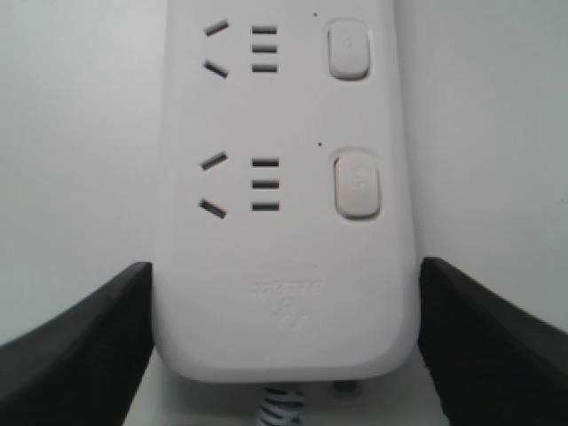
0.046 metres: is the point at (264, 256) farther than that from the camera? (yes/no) yes
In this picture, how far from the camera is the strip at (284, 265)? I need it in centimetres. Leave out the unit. 10.3
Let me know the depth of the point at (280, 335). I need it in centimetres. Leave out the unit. 10.0
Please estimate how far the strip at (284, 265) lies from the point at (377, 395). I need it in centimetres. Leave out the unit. 5.9
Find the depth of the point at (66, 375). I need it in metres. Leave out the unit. 0.075
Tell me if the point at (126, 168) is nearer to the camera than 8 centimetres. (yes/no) no
